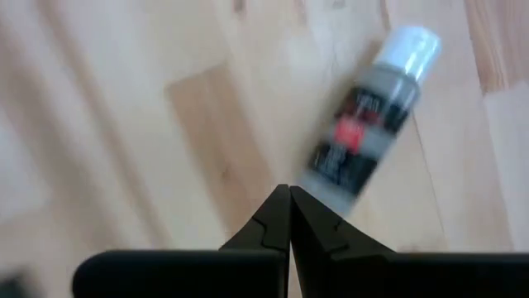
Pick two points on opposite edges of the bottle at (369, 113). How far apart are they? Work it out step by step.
True size ≈ 3.3 cm
Edges: (344, 98), (398, 131)
Apparent size = √((398 − 344)² + (131 − 98)²) = 63 px
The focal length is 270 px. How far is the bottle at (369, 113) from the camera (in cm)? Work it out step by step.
Depth = focal length × true size ÷ apparent size = 270 × 3.3 ÷ 63 = 14.1 cm
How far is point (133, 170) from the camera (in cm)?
15.7
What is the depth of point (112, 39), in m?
0.143
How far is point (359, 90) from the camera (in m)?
0.139
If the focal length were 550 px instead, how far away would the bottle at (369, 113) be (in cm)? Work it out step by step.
Depth = focal length × true size ÷ apparent size = 550 × 3.3 ÷ 63 = 28.8 cm
